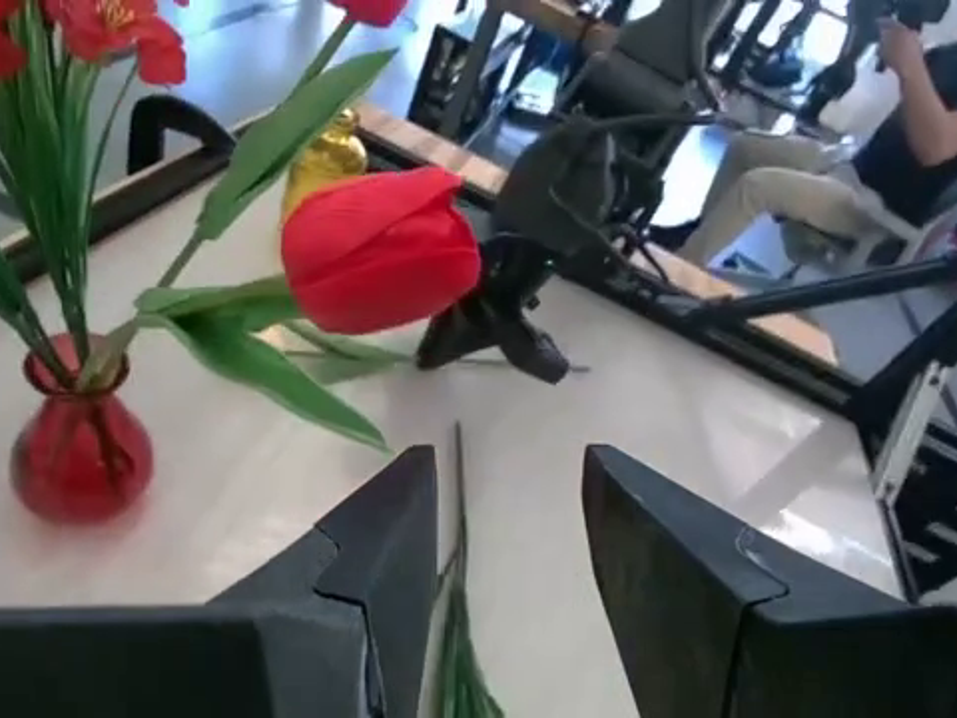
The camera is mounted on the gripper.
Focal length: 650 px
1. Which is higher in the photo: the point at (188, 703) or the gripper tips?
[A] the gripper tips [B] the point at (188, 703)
A
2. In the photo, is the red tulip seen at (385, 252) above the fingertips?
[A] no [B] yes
B
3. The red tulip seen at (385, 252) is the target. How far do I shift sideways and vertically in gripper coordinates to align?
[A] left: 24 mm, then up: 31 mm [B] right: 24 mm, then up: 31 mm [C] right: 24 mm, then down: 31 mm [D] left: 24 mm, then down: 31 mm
A
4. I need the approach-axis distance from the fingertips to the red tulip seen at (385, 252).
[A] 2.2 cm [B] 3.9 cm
B
